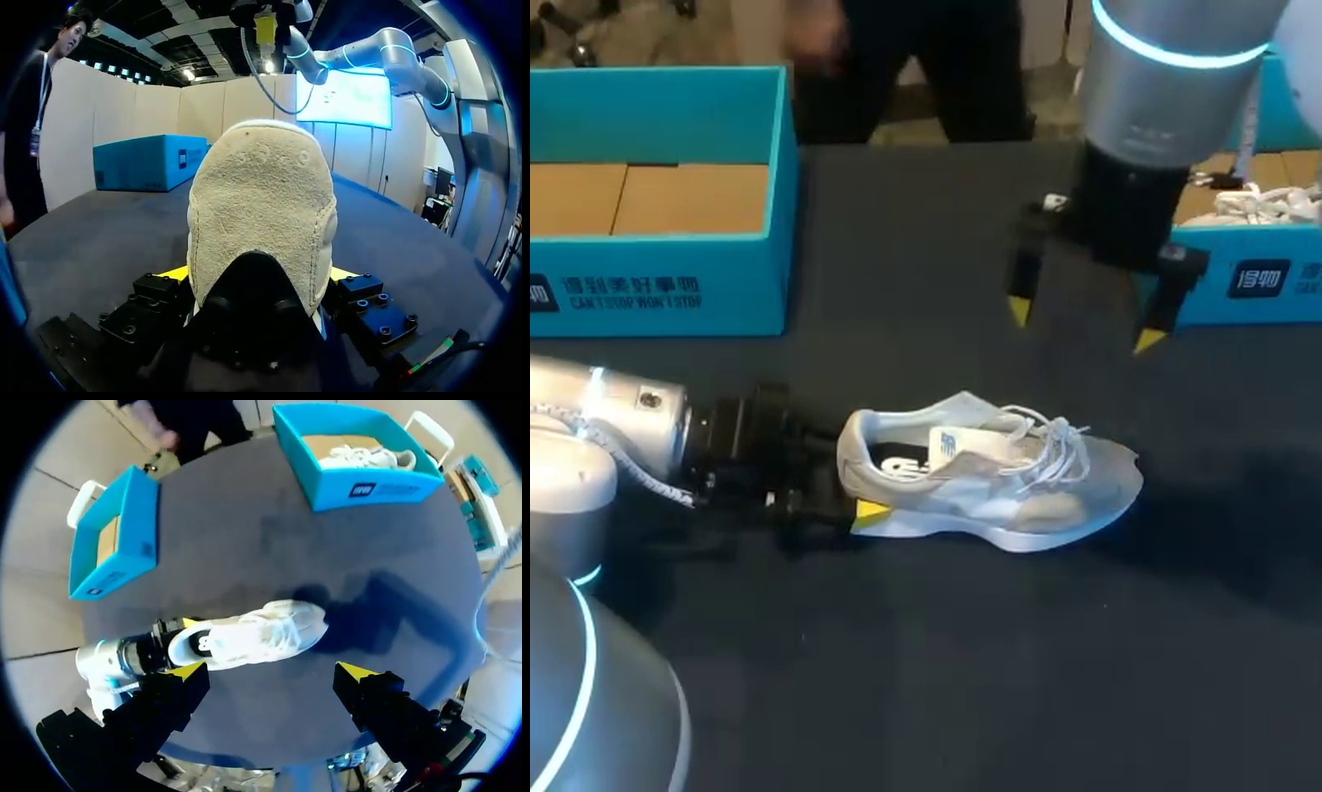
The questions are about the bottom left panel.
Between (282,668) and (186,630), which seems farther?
(282,668)

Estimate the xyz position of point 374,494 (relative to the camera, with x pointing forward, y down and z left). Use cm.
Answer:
(28.3, -22.9, -24.7)

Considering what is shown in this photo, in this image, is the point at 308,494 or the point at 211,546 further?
the point at 211,546

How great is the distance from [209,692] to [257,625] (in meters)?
0.247

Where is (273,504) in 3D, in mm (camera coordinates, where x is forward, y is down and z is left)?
(365, -209, -26)

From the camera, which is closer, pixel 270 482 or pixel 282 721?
pixel 282 721

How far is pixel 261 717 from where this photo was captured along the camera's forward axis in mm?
343

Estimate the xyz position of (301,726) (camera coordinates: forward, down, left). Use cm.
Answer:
(32.6, 31.3, -9.1)

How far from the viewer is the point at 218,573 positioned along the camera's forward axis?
375mm

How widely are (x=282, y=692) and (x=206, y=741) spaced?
0.302m

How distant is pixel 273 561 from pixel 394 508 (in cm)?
36.0

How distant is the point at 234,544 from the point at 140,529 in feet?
0.837

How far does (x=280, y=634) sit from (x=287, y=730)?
27.6cm

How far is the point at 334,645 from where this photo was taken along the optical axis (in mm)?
329

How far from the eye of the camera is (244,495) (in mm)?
378

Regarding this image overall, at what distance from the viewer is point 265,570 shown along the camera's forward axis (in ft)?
1.180

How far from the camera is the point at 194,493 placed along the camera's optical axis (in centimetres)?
40.3

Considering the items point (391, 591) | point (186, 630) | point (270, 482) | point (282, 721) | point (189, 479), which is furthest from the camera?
point (189, 479)

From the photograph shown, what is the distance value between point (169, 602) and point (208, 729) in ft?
1.168

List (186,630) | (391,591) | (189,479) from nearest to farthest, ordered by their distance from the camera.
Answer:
(186,630) → (391,591) → (189,479)

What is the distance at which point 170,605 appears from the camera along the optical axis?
1.286ft

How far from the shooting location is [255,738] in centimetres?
34.2

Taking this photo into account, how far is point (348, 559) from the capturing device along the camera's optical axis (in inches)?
13.12
